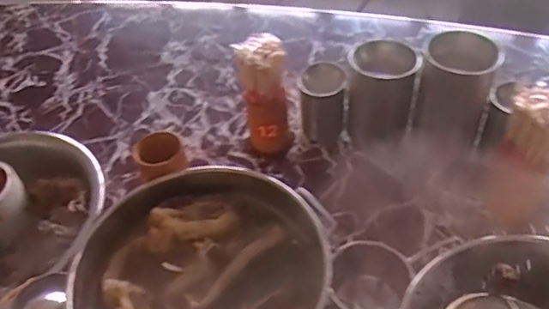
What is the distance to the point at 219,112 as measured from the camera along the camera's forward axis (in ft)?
3.35

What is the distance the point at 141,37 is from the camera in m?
1.25

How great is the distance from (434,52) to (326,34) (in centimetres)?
45.5

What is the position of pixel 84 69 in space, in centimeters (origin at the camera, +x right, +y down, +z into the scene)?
(-46.0, -20.5, 119.1)

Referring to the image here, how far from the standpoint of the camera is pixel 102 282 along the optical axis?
709mm

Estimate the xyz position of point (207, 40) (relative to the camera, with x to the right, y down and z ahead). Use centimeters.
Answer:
(-16.7, -28.1, 121.8)

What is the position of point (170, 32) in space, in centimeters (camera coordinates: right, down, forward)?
(-26.5, -31.0, 124.9)

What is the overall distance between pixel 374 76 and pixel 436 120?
13.9 cm

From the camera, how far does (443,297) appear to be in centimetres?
63.5

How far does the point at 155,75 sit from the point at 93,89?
0.15 m

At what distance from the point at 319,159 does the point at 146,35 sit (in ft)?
2.01

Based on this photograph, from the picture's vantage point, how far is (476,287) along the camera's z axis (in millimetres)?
641

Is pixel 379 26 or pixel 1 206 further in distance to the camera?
pixel 379 26

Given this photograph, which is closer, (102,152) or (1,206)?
(1,206)

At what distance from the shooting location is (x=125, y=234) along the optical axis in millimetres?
741

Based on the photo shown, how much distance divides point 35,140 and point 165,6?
0.54m

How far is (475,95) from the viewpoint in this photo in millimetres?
793

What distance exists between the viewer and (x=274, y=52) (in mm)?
800

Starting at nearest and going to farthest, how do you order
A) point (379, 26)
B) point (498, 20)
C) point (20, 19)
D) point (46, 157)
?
point (46, 157) < point (379, 26) < point (20, 19) < point (498, 20)

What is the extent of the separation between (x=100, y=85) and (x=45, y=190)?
27.3cm

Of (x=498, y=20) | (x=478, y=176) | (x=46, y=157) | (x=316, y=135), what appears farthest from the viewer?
(x=498, y=20)

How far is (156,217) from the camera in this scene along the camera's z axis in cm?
74.9

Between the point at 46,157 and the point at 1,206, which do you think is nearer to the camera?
the point at 1,206
